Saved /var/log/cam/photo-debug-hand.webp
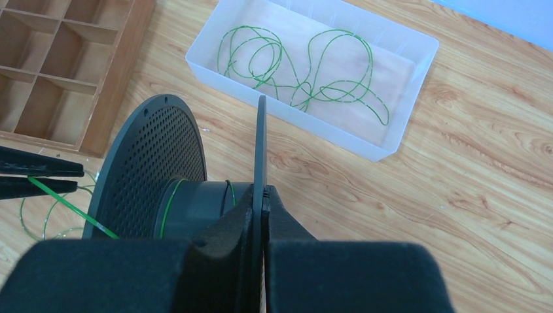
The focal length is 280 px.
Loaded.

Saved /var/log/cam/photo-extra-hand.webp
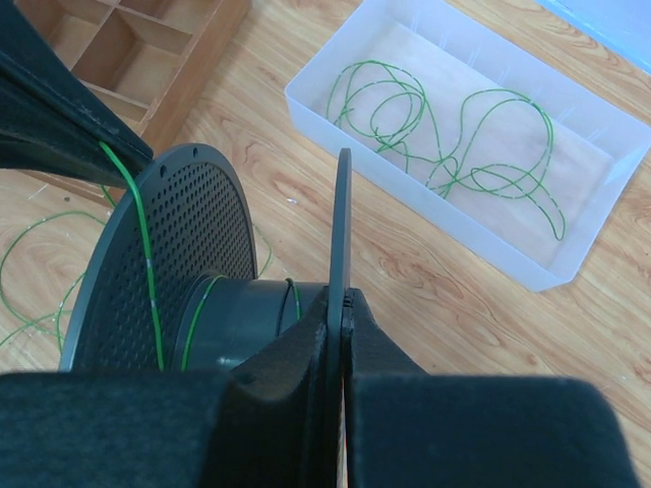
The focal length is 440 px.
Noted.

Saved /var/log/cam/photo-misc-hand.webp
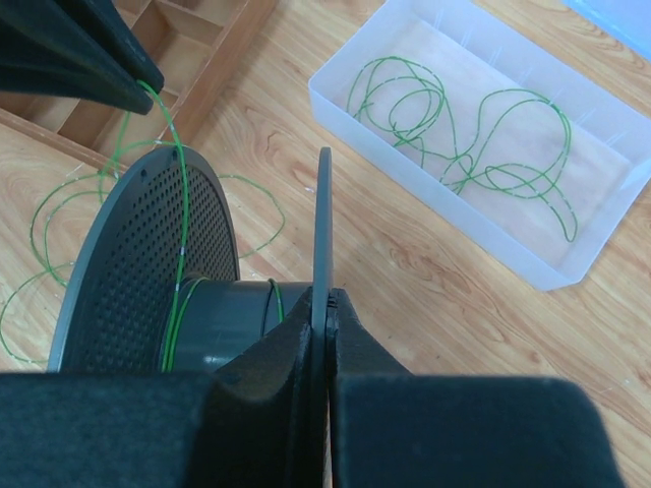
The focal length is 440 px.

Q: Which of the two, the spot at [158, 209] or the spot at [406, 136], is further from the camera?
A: spot at [406, 136]
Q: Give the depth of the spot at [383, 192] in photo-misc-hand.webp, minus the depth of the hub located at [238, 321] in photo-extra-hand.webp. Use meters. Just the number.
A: 0.255
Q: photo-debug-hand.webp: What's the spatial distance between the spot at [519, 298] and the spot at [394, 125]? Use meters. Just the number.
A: 0.265
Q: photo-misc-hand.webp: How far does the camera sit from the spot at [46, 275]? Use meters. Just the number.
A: 0.423
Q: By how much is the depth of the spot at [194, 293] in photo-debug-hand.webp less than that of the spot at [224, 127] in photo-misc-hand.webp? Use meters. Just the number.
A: 0.413
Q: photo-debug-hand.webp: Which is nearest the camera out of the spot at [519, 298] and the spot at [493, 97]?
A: spot at [519, 298]
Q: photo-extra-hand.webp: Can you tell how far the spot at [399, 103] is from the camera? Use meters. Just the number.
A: 0.437
